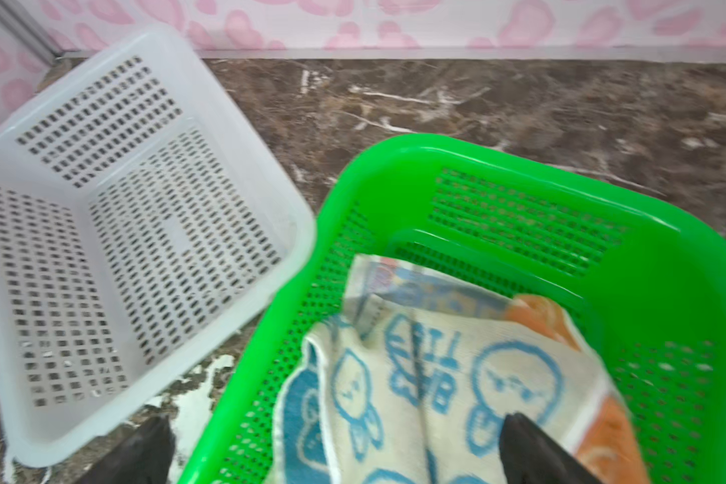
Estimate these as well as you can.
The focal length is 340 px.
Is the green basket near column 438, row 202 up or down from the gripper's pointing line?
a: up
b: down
b
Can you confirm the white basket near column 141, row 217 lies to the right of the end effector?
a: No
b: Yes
a
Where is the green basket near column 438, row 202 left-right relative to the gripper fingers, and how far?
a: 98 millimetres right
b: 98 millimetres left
a
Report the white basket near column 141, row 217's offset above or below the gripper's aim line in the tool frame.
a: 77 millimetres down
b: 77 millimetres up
a
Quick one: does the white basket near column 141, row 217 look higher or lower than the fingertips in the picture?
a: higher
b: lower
a
